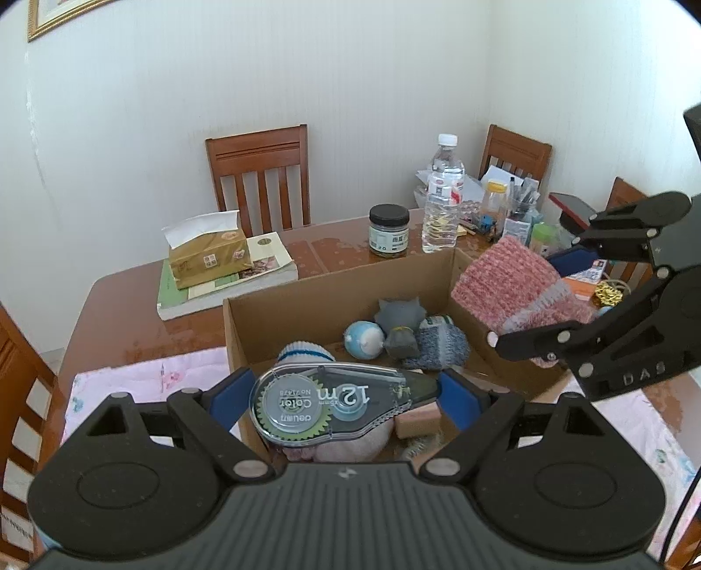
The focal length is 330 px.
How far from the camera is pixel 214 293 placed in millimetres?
468

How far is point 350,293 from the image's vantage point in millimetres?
374

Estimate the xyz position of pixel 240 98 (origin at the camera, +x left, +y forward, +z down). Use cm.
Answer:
(39.0, 99.4, -71.7)

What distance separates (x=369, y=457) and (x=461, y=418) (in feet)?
0.617

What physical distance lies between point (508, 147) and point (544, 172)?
0.749 feet

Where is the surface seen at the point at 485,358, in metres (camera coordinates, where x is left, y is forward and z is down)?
(-0.174, 0.380, 0.080)

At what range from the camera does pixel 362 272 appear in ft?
1.197

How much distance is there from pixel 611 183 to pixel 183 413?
4.349 feet

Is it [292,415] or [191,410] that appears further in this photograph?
[292,415]

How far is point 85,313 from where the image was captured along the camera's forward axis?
46.4cm

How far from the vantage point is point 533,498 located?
0.046 metres

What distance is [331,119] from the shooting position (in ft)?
3.784

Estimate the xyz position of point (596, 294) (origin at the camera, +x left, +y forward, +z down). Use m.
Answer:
(-0.457, 0.471, -0.001)

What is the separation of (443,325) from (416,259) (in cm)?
8.4

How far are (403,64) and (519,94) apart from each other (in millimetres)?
535

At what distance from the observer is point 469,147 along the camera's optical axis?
1400mm

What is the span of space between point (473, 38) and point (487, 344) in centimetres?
147.8

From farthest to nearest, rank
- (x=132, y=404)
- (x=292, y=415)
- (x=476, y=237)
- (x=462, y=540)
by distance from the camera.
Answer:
(x=476, y=237) > (x=292, y=415) > (x=132, y=404) > (x=462, y=540)

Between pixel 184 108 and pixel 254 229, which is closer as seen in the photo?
pixel 184 108

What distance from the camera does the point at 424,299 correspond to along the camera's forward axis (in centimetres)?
42.4

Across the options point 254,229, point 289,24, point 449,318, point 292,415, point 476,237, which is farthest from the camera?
point 254,229

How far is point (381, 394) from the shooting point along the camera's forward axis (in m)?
0.134

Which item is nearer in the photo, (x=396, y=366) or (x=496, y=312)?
(x=496, y=312)
